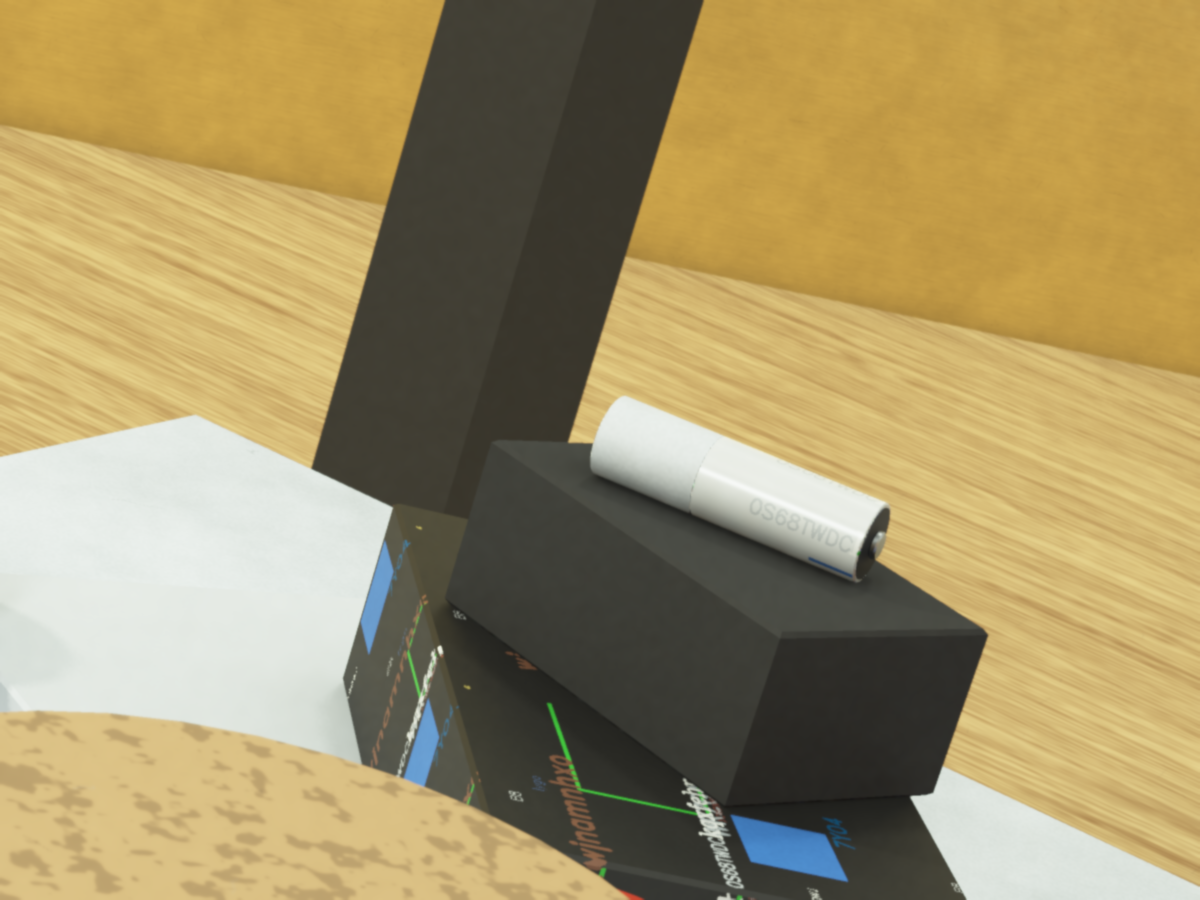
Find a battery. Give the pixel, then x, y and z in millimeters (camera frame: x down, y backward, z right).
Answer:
(740, 488), at (6, -597, 23)

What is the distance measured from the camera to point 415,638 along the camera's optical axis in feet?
2.04

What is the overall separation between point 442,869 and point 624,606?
0.985 feet

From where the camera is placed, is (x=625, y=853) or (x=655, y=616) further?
(x=655, y=616)

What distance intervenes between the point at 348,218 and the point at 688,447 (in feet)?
10.20

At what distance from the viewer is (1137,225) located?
4.05 meters

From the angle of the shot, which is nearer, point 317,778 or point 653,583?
point 317,778

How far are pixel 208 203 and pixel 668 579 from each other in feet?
9.97

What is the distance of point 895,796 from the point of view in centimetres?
59.9

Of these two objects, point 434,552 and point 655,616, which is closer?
point 655,616

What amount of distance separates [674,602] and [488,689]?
0.116ft

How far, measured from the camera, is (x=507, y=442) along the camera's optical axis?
61.6 cm

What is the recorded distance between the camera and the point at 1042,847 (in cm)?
77.5

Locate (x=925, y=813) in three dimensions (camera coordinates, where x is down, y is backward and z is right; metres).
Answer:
(0.078, -0.774, 0.070)

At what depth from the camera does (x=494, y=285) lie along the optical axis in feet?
6.45

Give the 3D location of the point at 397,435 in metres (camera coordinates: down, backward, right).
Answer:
(-0.008, -2.007, -0.113)

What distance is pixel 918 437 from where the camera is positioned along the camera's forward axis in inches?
139.05

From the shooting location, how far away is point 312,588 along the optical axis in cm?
79.4
